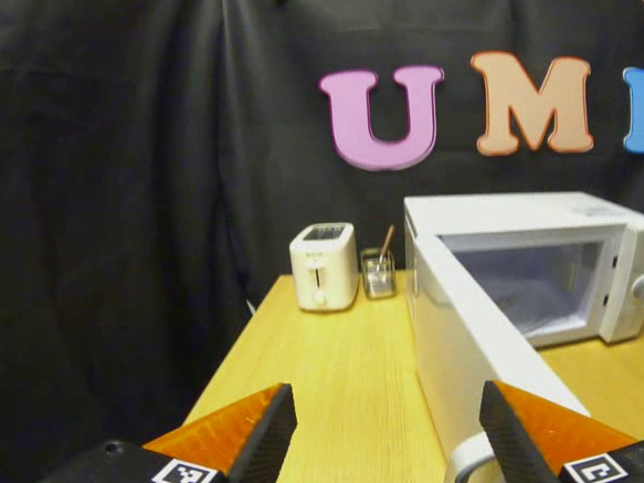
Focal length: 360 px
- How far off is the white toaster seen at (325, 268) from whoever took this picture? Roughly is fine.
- 74 centimetres.
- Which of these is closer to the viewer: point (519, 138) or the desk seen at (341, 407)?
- The desk seen at (341, 407).
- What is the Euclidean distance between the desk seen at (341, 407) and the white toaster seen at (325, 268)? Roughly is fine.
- 35 centimetres.
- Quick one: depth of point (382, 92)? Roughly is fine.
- 85 centimetres.
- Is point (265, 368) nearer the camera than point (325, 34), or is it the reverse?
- Point (265, 368).
